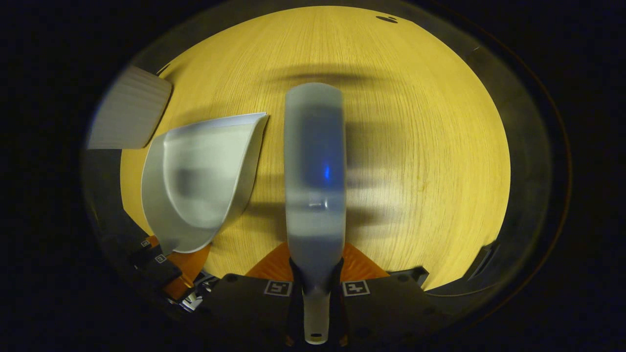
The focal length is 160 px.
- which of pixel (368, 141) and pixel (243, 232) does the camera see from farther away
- Pixel (243, 232)
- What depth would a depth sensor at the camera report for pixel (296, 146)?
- ~0.093 m
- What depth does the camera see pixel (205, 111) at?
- ~0.158 m
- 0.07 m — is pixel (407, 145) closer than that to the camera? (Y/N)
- N
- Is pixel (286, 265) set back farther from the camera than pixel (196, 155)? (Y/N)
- N
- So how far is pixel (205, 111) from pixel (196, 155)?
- ~0.072 m
